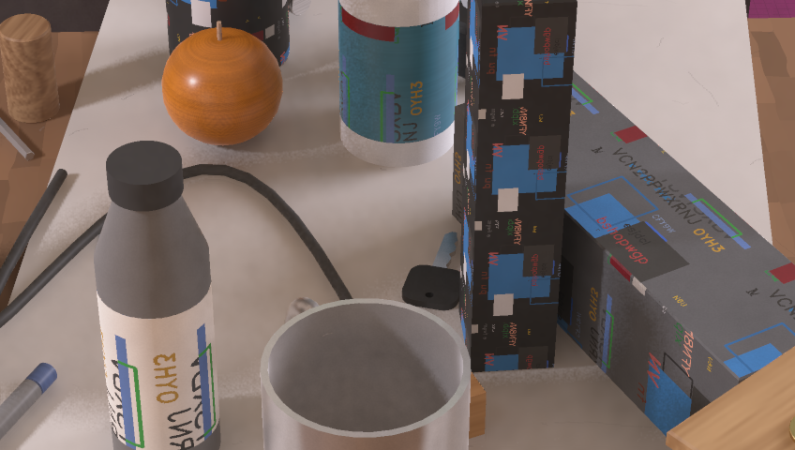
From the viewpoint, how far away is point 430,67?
107.0cm

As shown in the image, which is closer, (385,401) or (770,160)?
(385,401)

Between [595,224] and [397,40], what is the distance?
0.529 ft

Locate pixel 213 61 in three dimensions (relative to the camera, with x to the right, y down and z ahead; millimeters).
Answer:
(-93, -82, 1081)

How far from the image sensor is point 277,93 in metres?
1.098

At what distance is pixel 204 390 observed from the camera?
0.903 meters

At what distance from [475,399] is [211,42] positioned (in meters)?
0.266

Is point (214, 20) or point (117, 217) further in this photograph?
point (214, 20)

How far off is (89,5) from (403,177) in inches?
22.09

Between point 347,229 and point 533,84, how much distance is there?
20.5 cm

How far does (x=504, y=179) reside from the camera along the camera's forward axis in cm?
91.0

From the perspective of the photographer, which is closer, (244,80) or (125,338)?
(125,338)

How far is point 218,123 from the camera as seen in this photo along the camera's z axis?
1.085 m

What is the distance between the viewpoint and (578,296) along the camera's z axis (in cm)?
97.5

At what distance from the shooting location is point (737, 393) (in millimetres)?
781

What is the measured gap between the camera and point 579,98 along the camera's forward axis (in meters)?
1.033

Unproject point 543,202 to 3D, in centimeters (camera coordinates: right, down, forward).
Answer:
(6.2, -0.9, 91.9)
